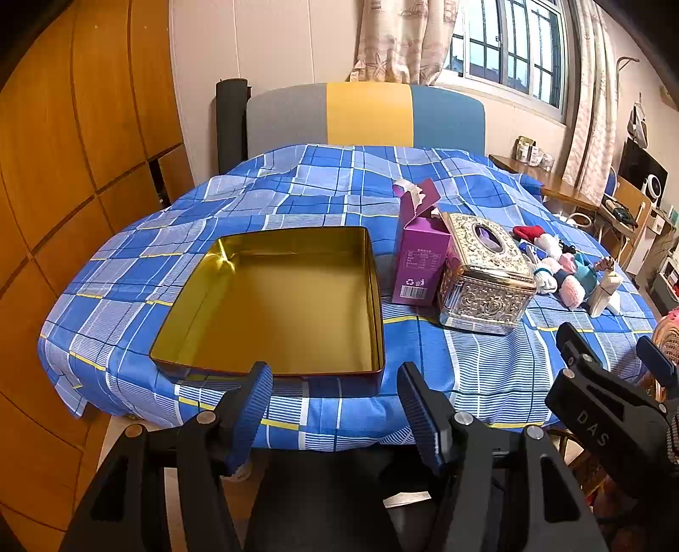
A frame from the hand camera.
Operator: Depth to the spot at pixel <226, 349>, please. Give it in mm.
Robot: That's 327mm.
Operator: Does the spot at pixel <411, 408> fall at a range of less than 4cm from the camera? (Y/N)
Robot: N
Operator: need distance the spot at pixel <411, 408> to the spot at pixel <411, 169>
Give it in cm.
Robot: They're about 95.1cm apart.
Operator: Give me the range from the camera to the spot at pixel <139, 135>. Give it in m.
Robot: Close to 0.799m.
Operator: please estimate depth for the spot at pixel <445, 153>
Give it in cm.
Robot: Somewhere near 87.8cm.
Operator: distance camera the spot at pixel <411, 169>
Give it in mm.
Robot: It's about 851mm away.
